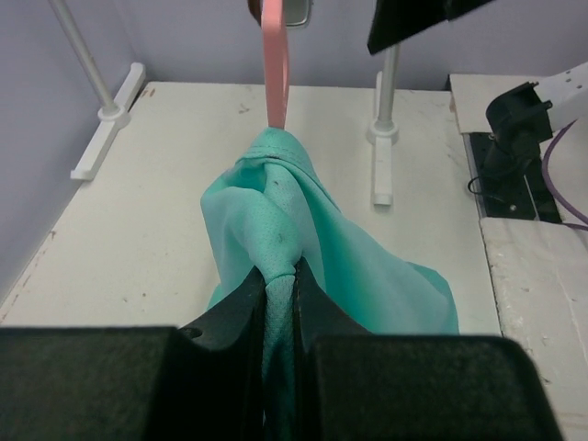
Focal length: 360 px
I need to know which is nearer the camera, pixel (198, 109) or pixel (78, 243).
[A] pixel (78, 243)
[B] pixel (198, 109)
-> A
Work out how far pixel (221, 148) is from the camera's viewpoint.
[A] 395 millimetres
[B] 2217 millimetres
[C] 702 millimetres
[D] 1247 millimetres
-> C
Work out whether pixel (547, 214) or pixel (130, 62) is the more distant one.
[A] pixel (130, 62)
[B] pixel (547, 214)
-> A
